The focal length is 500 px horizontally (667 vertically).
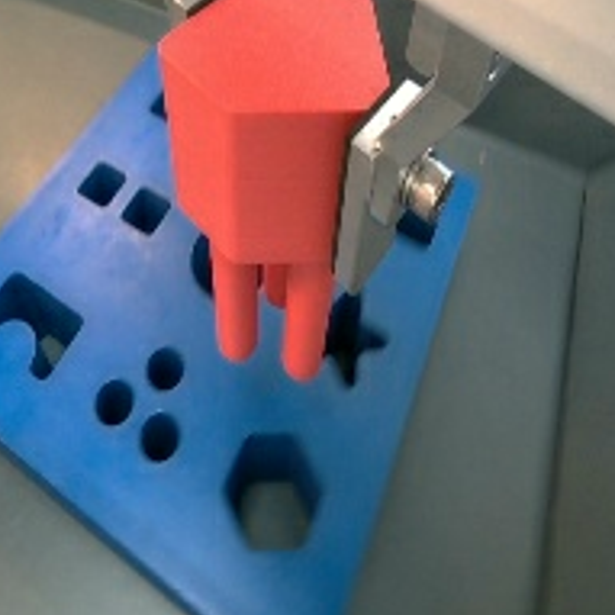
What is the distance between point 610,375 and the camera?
0.28 meters

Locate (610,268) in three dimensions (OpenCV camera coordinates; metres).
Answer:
(0.180, -0.018, 0.316)

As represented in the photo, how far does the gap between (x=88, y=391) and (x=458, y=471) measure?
0.639 ft

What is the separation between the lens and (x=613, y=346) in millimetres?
289

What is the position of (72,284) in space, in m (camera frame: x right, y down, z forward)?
(-0.123, -0.009, 0.251)

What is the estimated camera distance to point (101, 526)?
8.02 inches

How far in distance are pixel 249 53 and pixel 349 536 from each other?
15.2 cm

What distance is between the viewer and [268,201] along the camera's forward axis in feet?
0.41

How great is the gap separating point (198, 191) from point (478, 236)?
264mm

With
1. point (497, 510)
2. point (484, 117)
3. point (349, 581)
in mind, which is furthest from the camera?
point (484, 117)

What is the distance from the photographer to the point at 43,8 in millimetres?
429

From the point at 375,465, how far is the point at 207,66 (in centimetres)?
15.4

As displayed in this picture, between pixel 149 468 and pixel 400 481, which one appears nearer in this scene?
pixel 149 468

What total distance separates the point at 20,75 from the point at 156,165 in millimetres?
193

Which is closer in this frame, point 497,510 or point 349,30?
point 349,30

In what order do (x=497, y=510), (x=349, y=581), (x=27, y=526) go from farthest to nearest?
(x=497, y=510), (x=27, y=526), (x=349, y=581)

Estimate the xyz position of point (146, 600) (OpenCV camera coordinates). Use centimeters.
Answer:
(-7.8, 10.7, 23.8)

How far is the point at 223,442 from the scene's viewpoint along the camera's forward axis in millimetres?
224

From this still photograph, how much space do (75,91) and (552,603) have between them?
406mm

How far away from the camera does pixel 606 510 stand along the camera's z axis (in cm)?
25.2

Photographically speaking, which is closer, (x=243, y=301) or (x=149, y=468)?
(x=243, y=301)

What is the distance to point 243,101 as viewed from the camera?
0.366 ft

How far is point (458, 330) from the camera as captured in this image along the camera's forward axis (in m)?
0.32
